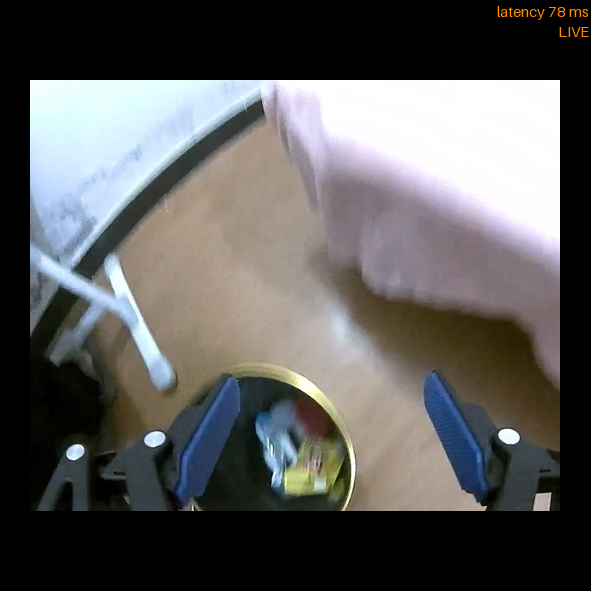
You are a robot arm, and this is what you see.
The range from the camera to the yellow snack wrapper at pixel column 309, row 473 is 45 centimeters.
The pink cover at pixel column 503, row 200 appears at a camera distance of 19 centimeters.
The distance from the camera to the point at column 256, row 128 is 98 centimeters.
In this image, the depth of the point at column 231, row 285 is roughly 75 centimeters.
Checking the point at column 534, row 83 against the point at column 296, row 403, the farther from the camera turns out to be the point at column 296, row 403.
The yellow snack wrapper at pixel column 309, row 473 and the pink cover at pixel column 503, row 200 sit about 48 centimeters from each other.
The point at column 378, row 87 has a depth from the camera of 27 centimeters.
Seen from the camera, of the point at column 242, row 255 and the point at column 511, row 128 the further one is the point at column 242, row 255.
